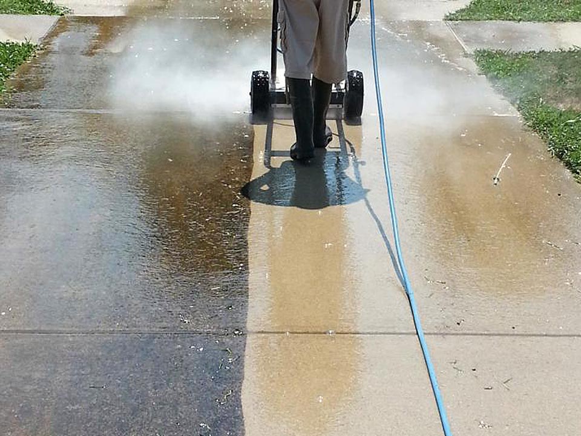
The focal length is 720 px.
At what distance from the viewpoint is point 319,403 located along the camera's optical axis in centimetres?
276

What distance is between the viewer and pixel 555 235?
12.8 ft

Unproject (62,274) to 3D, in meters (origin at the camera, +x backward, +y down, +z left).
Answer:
(-3.48, 0.28, 1.11)

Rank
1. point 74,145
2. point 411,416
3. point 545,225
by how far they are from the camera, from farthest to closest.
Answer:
point 74,145 > point 545,225 > point 411,416

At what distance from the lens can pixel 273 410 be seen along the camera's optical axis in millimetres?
2734

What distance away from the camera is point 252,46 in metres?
6.93

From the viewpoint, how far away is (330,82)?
4.54m

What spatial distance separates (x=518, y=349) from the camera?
307cm

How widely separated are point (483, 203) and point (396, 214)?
559 millimetres

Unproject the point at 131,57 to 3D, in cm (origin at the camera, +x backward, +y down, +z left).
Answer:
(-654, -146, 146)

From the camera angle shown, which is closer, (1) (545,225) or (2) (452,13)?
(1) (545,225)

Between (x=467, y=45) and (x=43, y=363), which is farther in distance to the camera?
(x=467, y=45)

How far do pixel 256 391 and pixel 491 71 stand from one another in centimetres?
444

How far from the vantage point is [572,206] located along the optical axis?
421 centimetres

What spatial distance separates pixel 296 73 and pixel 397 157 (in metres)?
0.94

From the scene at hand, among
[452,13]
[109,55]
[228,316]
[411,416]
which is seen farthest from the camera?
[452,13]

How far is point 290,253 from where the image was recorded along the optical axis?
372 centimetres

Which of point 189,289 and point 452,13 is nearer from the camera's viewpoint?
point 189,289

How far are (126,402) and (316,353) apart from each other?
799 mm

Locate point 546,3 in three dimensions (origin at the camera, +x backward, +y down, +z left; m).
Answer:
(-8.59, -2.58, -3.07)

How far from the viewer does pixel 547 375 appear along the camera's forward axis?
115 inches

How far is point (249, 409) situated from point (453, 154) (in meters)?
2.73

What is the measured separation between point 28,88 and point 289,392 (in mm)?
3987
